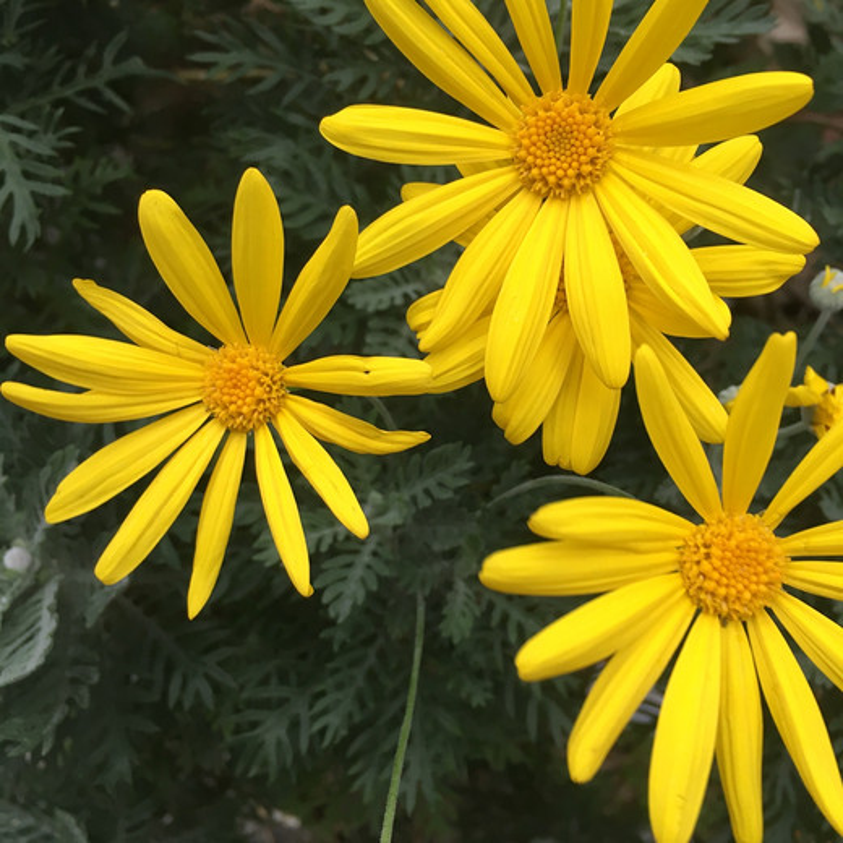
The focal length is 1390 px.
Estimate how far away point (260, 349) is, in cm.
19.7
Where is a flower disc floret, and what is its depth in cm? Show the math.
Position in the image: (731, 566)
Edges: (697, 605), (767, 527)
Apparent size = √((767 − 697)² + (605 − 527)²) = 105 px
Actual size ≈ 1.4 cm
Distance from the camera = focal length × actual size ÷ apparent size = 1390 × 1.4 ÷ 105 = 18.5 cm
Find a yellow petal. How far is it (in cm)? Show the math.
Position in the image: (526, 300)
Edges: (495, 399), (556, 200)
Apparent size = √((556 − 495)² + (399 − 200)²) = 208 px
Actual size ≈ 2.7 cm
Distance from the camera = focal length × actual size ÷ apparent size = 1390 × 2.7 ÷ 208 = 18.0 cm
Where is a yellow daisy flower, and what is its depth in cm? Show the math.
Position in the image: (569, 367)
Edges: (436, 389), (790, 253)
Apparent size = √((790 − 436)² + (389 − 253)²) = 379 px
Actual size ≈ 5.0 cm
Distance from the camera = focal length × actual size ÷ apparent size = 1390 × 5.0 ÷ 379 = 18.3 cm
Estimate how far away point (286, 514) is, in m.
0.184
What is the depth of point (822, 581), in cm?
18.0
